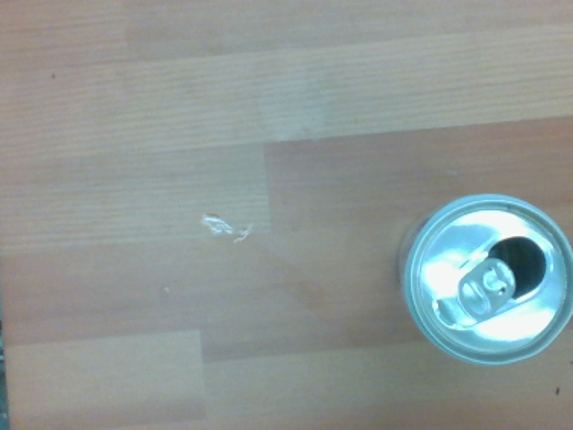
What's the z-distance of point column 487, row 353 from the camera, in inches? 12.2 in
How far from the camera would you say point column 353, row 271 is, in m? 0.440 m
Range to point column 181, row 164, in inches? 17.6 in
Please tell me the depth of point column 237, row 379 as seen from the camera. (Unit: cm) 44.4 cm
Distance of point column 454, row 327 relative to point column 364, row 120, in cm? 15.2 cm
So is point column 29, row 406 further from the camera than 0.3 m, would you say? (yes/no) yes
